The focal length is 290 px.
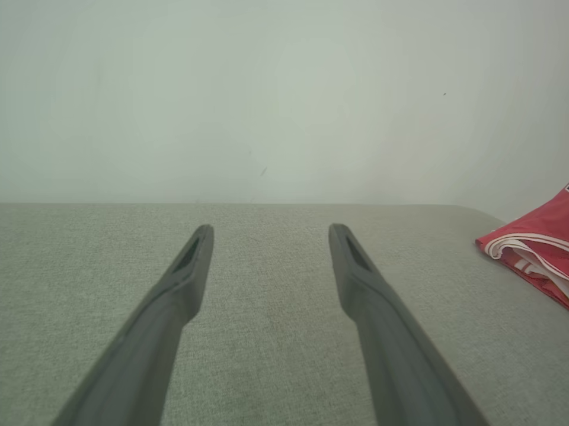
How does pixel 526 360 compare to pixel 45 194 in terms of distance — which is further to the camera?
pixel 45 194

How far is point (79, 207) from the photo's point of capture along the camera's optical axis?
0.999ft

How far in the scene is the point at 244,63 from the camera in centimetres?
45.9

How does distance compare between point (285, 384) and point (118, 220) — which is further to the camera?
point (118, 220)

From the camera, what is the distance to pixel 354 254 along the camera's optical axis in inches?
3.70

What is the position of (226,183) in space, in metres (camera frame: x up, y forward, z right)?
(0.056, 0.538, -0.110)

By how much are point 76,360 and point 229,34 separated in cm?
45.5

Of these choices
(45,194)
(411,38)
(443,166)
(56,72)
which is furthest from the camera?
(443,166)

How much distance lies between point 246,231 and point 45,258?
0.606 feet

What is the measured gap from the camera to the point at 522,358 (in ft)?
0.759

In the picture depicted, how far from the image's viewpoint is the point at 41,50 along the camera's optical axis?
1.156ft

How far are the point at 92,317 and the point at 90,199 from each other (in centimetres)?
35.4

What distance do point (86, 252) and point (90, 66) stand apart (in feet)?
0.979

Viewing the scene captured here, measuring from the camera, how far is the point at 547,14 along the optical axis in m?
0.636

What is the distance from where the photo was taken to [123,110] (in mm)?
421

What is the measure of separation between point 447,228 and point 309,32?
38.6cm

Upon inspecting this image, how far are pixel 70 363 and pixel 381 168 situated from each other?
2.113ft

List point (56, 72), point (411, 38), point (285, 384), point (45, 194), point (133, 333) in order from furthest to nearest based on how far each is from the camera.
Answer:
1. point (411, 38)
2. point (45, 194)
3. point (56, 72)
4. point (285, 384)
5. point (133, 333)

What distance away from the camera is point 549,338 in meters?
0.264

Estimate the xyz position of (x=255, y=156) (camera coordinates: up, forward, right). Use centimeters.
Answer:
(10.6, 53.8, -5.4)

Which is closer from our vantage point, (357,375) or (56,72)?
(357,375)

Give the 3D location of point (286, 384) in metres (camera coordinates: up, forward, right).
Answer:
(-0.105, 0.168, 0.001)

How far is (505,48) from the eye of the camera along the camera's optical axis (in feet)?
2.087
